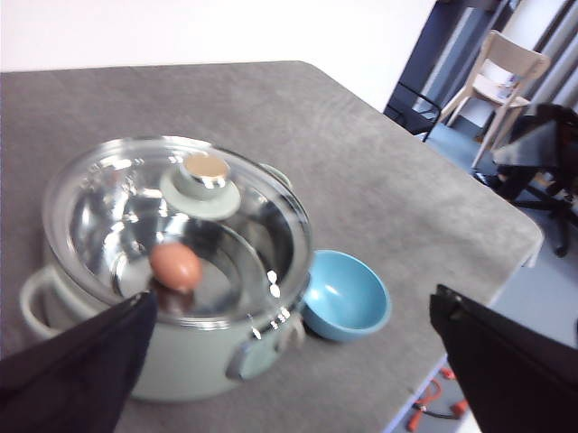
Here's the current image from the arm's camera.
Say the depth of point (164, 296). A rough figure will do.
=> It's about 41 cm away.
Let me know the depth of point (526, 362). A rough figure will do.
=> 9 cm from the camera.
Please report the distance between the lens and point (153, 39). A rough figure will do.
=> Roughly 84 cm from the viewpoint.
Estimate the camera's range to point (205, 82). A rough figure will do.
=> Estimated at 90 cm.
What's the distance to point (379, 355) from the camera position? A rough figure will do.
=> Its depth is about 50 cm.
What depth does the camera see point (10, 166) at? A rough figure will do.
=> It's roughly 54 cm from the lens.
